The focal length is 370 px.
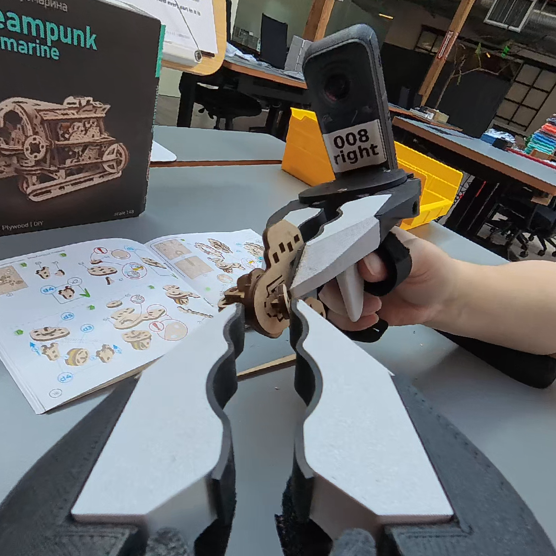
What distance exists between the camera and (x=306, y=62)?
0.252 meters

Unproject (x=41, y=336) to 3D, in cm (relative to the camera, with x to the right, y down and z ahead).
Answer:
(-15.2, 4.0, 23.0)

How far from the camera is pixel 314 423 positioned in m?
0.077

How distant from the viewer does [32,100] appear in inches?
11.21

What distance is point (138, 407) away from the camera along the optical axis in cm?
8.1

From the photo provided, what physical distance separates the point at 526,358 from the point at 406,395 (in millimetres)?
380

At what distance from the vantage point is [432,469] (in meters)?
0.066

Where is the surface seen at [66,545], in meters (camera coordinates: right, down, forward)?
(-0.034, 0.044, 0.052)

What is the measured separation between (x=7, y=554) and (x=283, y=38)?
479.1cm

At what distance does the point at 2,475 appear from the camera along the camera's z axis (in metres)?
0.156

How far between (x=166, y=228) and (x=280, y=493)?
0.306 m

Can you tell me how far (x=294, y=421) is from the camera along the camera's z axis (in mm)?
239

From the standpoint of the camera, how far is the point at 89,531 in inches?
2.16

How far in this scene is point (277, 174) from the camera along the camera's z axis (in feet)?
2.400

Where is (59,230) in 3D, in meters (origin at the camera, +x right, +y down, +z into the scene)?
(-0.199, -0.039, 0.343)

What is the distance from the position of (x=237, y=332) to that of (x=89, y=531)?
73 mm
